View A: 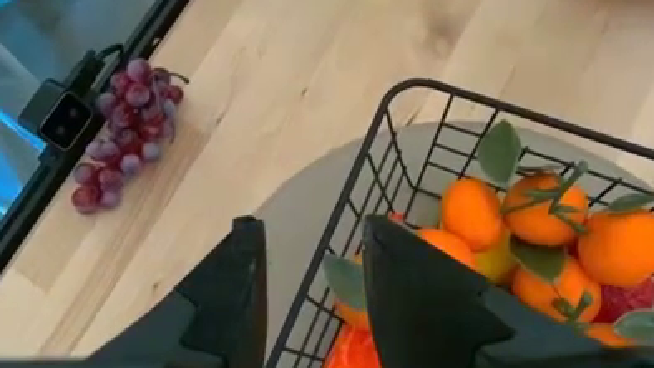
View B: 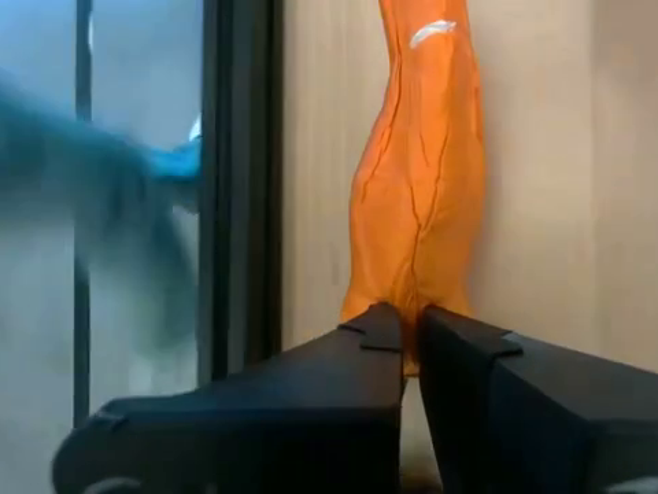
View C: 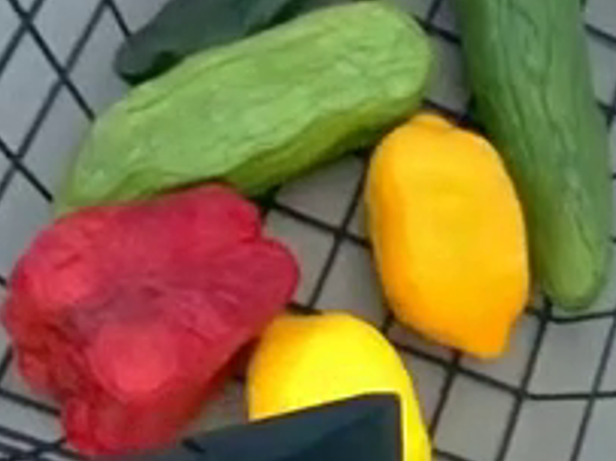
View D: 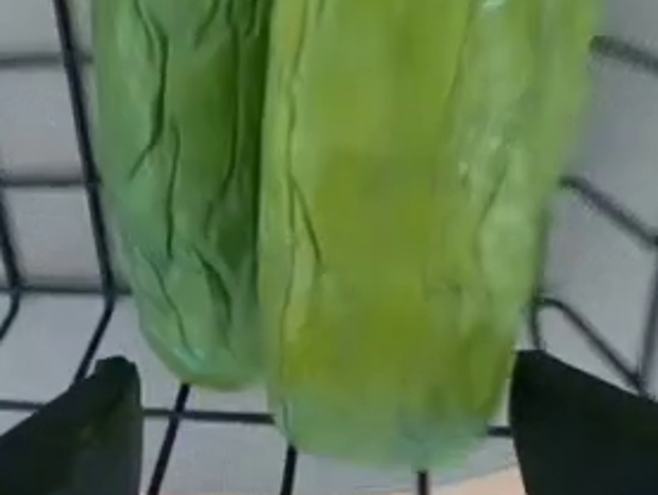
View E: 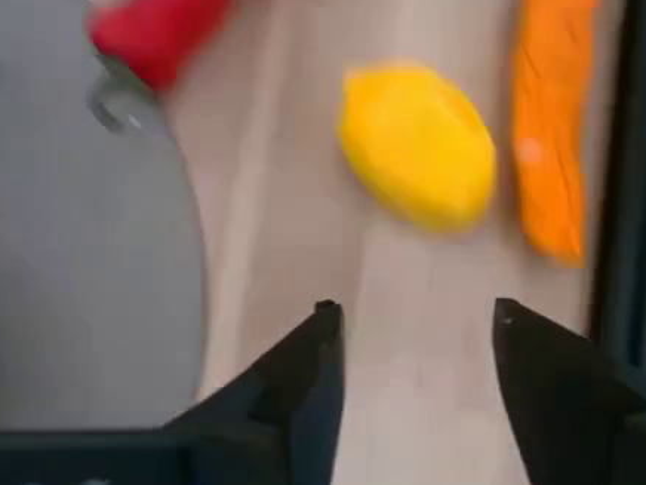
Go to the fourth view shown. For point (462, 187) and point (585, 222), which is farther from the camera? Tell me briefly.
Point (585, 222) is more distant.

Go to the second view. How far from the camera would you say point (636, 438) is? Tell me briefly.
37 mm from the camera.

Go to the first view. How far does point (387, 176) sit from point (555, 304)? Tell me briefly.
The distance is about 153 mm.

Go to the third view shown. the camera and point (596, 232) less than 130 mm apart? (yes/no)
no

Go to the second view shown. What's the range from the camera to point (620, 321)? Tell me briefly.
The depth is 110 mm.

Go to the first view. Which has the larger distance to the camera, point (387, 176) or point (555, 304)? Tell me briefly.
Point (387, 176) is deeper.

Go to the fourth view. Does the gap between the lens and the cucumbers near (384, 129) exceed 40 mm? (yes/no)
yes

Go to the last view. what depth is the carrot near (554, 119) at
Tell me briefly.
Roughly 175 mm from the viewpoint.

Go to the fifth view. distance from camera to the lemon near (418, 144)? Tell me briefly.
Around 164 mm.

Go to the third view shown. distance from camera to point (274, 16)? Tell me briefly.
325 mm or so.

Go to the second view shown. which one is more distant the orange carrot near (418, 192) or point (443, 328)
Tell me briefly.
I think the orange carrot near (418, 192).

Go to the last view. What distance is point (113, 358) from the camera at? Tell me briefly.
It's 204 mm away.

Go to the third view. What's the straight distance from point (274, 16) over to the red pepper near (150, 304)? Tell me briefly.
The distance is about 110 mm.

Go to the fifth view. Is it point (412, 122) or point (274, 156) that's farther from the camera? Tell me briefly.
Point (274, 156) lies farther out.

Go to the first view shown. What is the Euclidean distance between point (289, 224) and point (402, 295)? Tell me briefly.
Somewhere around 337 mm.

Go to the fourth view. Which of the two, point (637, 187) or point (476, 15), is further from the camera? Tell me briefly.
Point (637, 187) is the more distant one.

